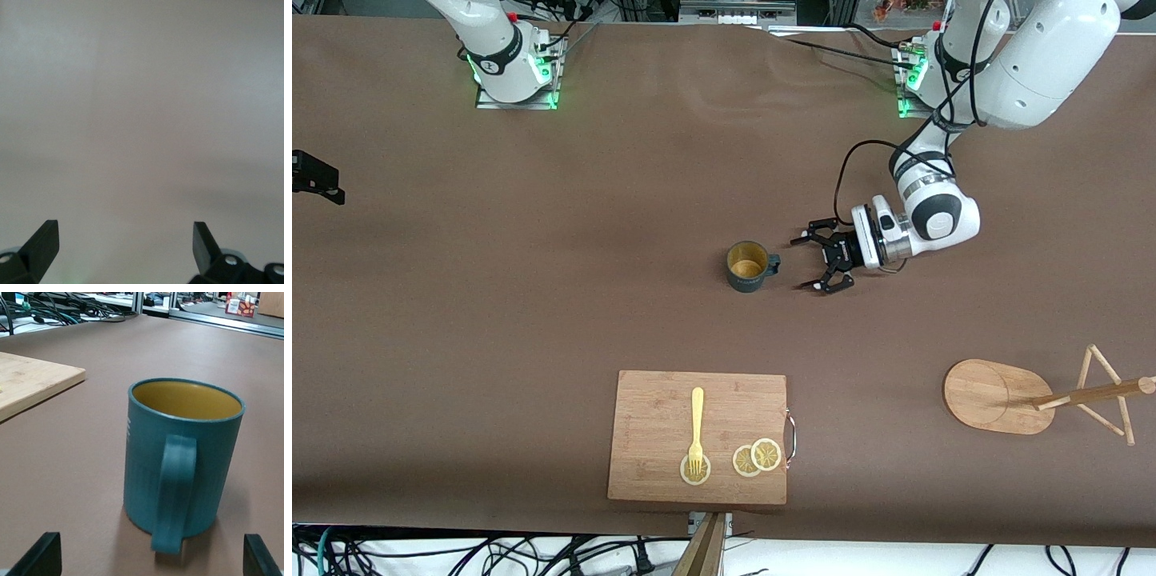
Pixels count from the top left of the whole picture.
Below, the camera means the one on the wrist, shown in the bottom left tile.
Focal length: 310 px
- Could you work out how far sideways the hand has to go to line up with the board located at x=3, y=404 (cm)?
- 18.0 cm left.
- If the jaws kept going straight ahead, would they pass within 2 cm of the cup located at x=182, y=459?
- No.
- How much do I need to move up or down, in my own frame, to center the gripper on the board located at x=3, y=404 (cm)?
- 6.6 cm up.
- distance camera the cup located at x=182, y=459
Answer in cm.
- 16.9 cm.
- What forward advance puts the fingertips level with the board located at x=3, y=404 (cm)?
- 18.6 cm.
